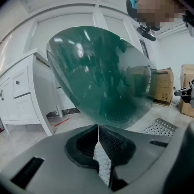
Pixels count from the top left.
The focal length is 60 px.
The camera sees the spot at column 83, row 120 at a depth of 67.4 centimetres.
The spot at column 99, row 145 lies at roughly 31.1 centimetres from the camera.
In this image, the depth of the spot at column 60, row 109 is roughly 79.4 centimetres.
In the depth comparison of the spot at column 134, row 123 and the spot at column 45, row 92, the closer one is the spot at column 134, row 123.
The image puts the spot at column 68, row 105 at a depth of 86.0 centimetres.
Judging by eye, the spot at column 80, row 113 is 89.1 centimetres from the camera.
